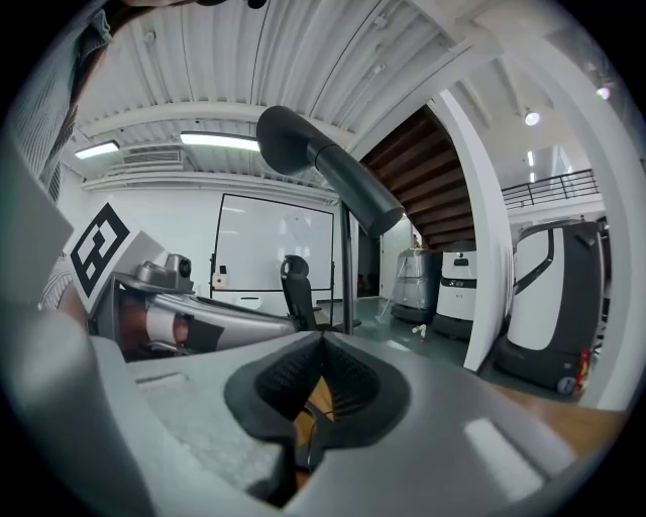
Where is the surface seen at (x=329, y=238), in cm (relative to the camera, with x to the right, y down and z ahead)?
(5.9, -22.2, 175.9)

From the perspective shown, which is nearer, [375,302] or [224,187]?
[224,187]

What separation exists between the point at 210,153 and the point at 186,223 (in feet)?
4.45

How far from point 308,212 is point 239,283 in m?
1.01

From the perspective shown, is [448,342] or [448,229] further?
[448,229]

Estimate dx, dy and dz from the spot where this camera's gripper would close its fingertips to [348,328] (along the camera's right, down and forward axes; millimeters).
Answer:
(33, 24, 49)

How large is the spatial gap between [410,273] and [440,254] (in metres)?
0.58

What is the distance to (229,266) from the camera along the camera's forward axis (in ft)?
4.06

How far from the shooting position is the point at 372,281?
4.10 meters

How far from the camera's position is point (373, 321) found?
2192mm

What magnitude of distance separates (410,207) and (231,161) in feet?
11.06

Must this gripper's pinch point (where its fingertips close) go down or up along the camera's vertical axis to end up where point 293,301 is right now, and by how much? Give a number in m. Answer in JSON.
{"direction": "down", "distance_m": 0.324}

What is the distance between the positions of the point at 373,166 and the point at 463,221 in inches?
68.98

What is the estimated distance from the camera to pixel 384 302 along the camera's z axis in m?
3.47

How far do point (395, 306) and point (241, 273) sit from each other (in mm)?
2244

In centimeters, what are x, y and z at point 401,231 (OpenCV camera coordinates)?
(194.1, -66.3, 359.4)

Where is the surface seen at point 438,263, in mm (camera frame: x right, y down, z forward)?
(1698, 77, 1962)

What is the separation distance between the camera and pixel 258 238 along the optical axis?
1381 mm

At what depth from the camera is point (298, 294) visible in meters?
1.10

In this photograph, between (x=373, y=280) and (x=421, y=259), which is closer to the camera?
(x=421, y=259)

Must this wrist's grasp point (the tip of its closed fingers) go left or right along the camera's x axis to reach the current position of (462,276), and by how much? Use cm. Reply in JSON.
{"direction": "right", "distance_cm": 148.1}

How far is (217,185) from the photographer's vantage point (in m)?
2.49

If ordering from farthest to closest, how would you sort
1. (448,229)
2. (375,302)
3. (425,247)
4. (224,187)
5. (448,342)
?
(375,302) → (425,247) → (224,187) → (448,229) → (448,342)

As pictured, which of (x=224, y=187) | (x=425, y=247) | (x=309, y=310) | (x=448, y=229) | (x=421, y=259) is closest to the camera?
(x=309, y=310)

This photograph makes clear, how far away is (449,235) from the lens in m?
2.37

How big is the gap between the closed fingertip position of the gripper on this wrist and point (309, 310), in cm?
98.7

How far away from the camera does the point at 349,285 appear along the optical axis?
0.528ft
